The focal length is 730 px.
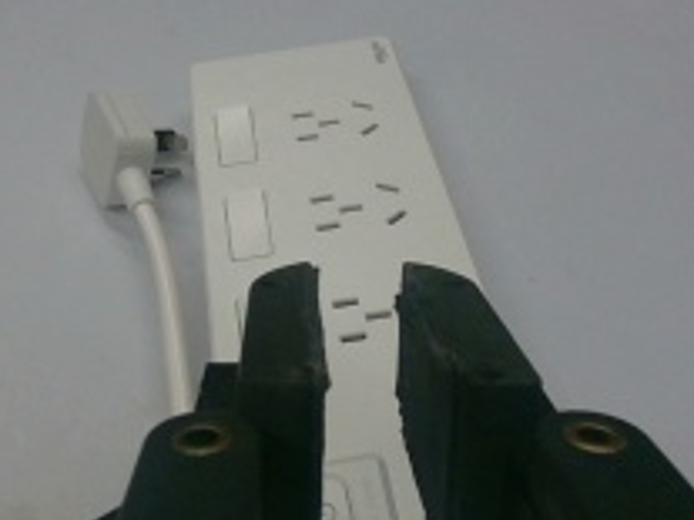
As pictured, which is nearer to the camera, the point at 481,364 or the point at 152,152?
the point at 481,364

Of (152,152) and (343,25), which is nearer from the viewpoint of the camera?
(152,152)

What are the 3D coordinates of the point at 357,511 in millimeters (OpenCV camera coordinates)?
(2, 64, 185)

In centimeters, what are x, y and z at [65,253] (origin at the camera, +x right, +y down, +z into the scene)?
(-10.8, -0.3, 27.1)

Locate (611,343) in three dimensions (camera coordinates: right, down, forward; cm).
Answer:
(8.7, 2.8, 24.6)

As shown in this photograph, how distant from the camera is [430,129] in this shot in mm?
310

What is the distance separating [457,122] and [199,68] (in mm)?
110

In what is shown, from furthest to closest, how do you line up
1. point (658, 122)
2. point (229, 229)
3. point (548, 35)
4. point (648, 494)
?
point (548, 35) > point (658, 122) > point (229, 229) > point (648, 494)

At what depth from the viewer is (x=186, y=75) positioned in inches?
13.19

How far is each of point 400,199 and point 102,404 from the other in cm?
12.1

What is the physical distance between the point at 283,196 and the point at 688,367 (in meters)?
0.14

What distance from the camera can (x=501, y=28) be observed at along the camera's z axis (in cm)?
35.3

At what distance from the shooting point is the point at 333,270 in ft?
0.77

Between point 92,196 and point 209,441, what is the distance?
237 mm

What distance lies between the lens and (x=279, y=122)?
0.28m

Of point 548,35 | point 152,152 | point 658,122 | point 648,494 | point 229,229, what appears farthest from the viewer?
point 548,35

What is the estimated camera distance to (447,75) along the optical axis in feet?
1.09

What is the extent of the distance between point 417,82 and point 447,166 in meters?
0.05

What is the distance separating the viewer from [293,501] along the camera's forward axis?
80mm

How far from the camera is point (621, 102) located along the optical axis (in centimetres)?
32.0

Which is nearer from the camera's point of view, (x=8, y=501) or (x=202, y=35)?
(x=8, y=501)

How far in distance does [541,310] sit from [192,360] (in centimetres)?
12.0

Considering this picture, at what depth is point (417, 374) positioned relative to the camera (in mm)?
87
